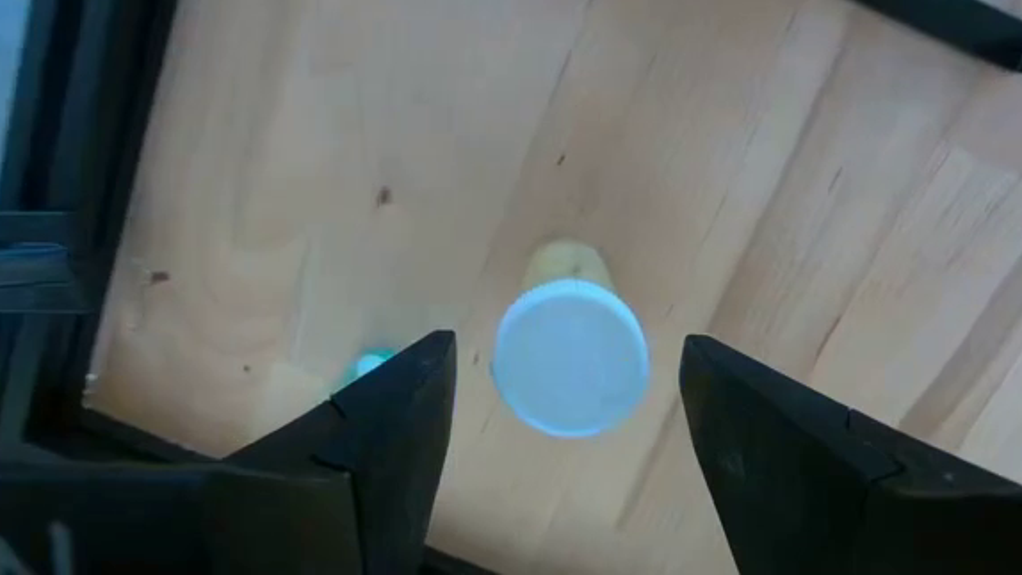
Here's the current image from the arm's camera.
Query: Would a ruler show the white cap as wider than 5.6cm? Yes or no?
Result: no
